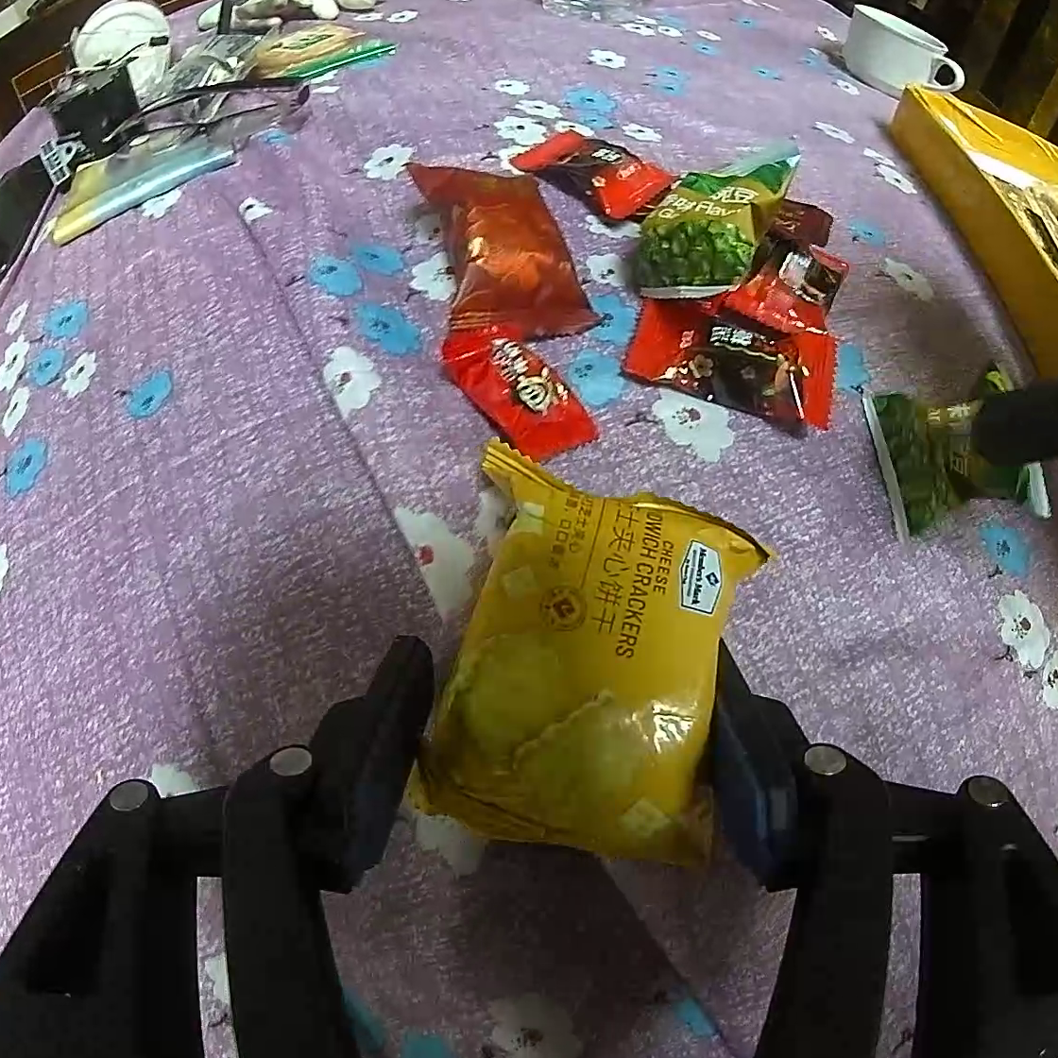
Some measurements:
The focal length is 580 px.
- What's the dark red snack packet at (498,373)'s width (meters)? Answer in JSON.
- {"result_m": 0.021}
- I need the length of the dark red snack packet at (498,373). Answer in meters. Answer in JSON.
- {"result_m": 0.044}
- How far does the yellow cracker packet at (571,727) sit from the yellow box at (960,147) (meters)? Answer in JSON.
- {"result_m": 0.342}
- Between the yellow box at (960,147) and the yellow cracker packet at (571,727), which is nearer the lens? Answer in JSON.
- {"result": "yellow cracker packet"}
